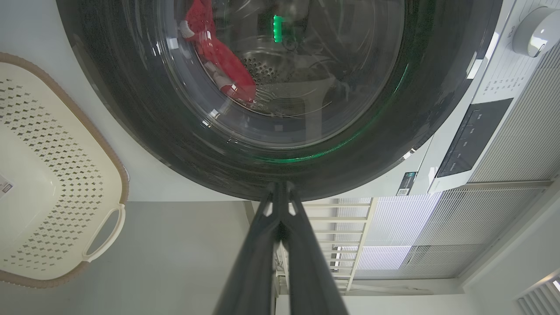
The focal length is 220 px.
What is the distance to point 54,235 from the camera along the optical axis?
13.86 inches

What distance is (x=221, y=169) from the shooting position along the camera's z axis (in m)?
0.35

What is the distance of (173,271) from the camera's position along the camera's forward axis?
2.468 feet

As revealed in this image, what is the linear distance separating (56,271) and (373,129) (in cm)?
50.6

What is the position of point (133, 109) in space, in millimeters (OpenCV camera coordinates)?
(-198, -60, 290)

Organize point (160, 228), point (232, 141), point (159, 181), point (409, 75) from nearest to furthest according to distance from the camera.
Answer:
point (409, 75) < point (232, 141) < point (159, 181) < point (160, 228)

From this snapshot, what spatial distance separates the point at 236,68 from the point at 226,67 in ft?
0.06

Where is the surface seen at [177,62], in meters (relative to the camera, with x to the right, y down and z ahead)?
(-0.146, -0.131, 0.308)

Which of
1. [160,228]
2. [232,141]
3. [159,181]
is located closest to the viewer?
[232,141]

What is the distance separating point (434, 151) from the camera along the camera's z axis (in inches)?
13.86

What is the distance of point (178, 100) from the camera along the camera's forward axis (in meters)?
0.31

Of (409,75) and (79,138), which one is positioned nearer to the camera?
(409,75)

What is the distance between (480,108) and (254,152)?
0.34 m

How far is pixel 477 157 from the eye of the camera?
0.38 m

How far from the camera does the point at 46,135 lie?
0.35 meters

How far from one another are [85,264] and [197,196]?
0.21 m

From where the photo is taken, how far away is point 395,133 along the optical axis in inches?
11.65

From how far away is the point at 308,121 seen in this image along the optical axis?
14.27 inches

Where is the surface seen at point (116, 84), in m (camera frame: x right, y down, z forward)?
(-0.208, -0.089, 0.270)

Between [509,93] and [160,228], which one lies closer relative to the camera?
[509,93]

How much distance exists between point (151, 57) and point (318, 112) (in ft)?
0.84

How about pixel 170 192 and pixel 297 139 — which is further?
pixel 170 192

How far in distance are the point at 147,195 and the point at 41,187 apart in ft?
0.59
